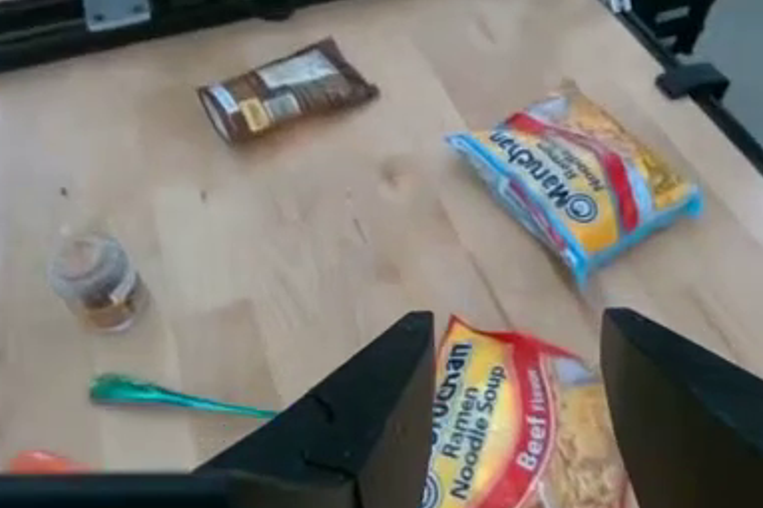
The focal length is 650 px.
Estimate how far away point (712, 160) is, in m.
0.484
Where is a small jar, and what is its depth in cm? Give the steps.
Pixel: (96, 281)
Edges: (65, 239), (132, 323)
Apparent size = √((132 - 65)² + (323 - 239)²) = 107 px
True size ≈ 6.2 cm
Distance from the camera = focal length · true size / apparent size = 650 · 6.2 / 107 = 37.7 cm
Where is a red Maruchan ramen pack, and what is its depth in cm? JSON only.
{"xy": [524, 491], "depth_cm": 29.5}
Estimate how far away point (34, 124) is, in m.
0.487
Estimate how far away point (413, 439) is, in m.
0.082
